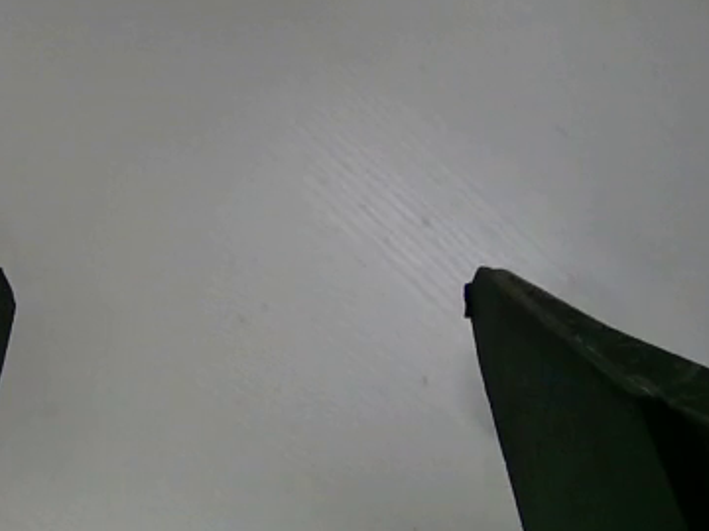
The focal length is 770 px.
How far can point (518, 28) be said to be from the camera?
40.0 cm

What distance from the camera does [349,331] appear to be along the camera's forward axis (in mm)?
382

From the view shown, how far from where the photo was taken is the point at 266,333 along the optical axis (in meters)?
0.370

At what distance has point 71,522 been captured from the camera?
349mm

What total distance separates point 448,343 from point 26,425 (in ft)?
0.673

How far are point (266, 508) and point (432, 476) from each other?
0.084 m

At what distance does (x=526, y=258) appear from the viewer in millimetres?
408

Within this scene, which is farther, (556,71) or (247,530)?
(556,71)

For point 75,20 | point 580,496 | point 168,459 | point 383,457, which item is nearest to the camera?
point 580,496

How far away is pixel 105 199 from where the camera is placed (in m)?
0.344

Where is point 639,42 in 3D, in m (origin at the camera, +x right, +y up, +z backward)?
(0.152, 0.120, -0.421)

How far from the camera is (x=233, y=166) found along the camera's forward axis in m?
0.360

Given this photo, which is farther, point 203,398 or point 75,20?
point 203,398

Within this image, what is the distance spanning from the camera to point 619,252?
424mm

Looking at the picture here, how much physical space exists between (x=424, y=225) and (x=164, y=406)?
0.153 meters

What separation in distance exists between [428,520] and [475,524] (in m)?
0.026

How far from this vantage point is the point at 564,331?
0.112 m

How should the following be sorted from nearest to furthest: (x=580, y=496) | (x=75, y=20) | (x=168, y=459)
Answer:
(x=580, y=496), (x=75, y=20), (x=168, y=459)

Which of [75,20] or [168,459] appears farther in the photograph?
[168,459]

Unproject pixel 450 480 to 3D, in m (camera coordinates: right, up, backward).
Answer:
(0.047, -0.107, -0.403)

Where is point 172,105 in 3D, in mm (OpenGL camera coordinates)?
(-85, 75, -350)

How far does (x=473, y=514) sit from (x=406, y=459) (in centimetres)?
4.7

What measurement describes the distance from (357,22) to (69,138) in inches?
5.90
